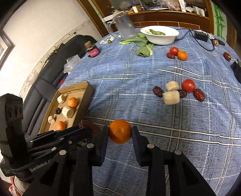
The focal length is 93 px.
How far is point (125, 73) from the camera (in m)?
0.270
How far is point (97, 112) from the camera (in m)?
0.239
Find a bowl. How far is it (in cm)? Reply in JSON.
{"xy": [159, 39], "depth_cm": 24.1}
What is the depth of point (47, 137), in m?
0.122
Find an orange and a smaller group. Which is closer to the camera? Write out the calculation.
Orange: pixel (120, 131), depth ≈ 11.4 cm
Smaller group: pixel (177, 53), depth ≈ 21.3 cm
Comparison: 11.4 < 21.3
Closer: orange
